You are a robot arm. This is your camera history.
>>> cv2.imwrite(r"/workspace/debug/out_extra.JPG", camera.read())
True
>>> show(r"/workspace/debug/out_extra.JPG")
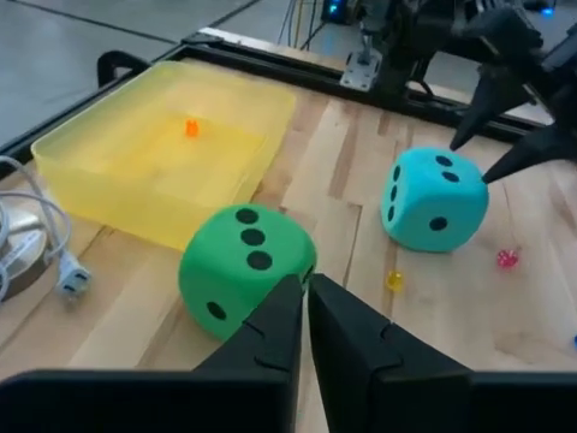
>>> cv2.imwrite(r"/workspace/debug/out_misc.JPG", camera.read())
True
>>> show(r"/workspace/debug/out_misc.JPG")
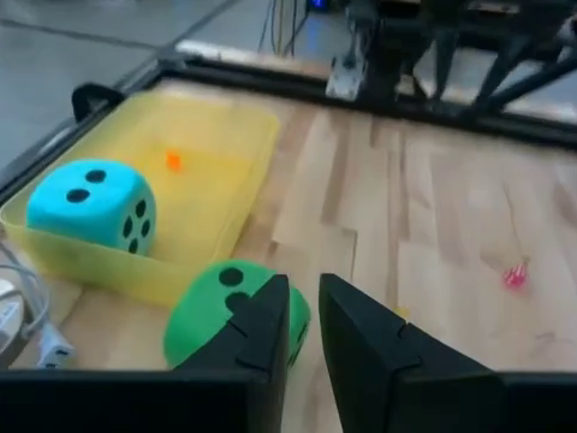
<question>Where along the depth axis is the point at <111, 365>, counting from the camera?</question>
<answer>11.1 inches.</answer>
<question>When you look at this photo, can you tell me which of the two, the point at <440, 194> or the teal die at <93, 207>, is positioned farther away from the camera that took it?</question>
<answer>The point at <440, 194>.</answer>
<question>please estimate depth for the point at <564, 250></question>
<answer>17.2 inches.</answer>
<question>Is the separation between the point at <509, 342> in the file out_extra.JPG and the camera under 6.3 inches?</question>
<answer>No.</answer>
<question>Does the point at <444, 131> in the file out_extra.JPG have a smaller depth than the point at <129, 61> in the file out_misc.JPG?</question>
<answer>Yes.</answer>
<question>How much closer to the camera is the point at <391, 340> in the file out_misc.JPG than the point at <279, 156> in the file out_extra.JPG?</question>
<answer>16.7 inches.</answer>
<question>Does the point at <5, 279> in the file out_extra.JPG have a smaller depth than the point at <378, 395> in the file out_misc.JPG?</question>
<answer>No.</answer>
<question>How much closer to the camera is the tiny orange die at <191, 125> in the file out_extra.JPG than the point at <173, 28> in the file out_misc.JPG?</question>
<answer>116.4 inches.</answer>
